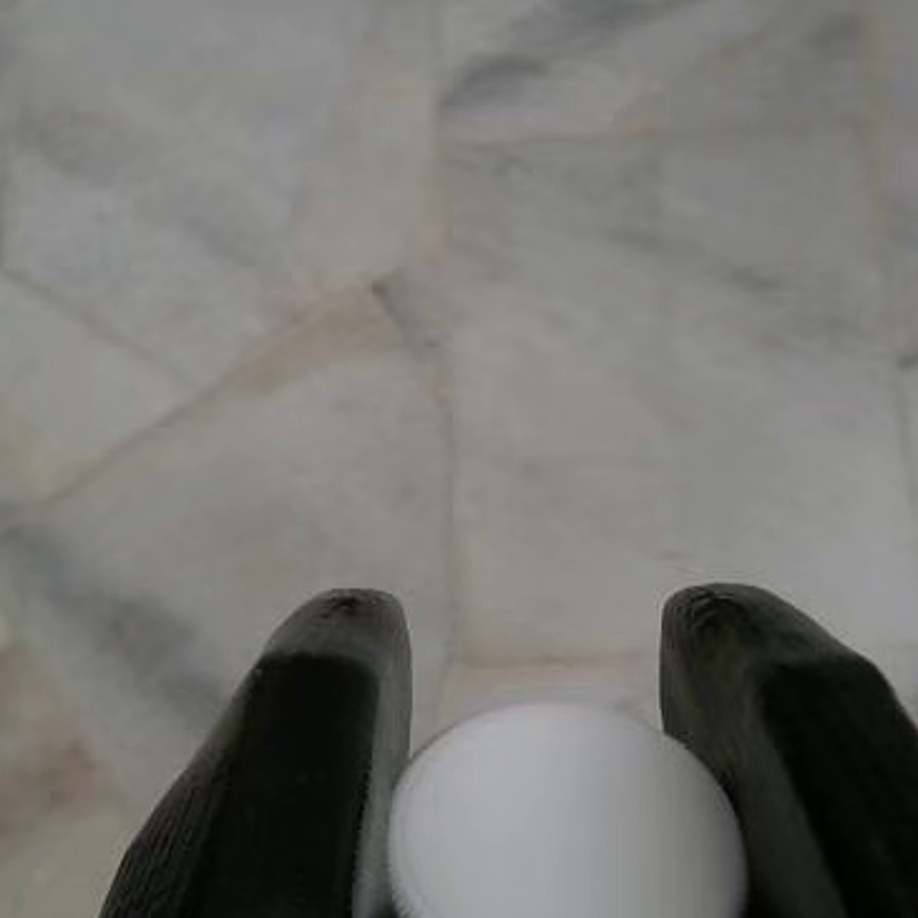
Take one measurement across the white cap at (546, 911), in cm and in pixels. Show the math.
Real span: about 2.4 cm
Edges: (396, 911), (740, 911)
Apparent span = 740 - 396 = 344 px
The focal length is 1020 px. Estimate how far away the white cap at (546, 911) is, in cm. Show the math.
Depth = focal length * real span / apparent span = 1020 * 2.4 / 344 = 7.1 cm
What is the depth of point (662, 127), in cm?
81.6
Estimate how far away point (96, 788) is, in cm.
69.0
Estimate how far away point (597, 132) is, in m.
0.815
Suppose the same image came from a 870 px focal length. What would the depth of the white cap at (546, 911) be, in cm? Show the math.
Depth = focal length * real span / apparent span = 870 * 2.4 / 344 = 6.1 cm
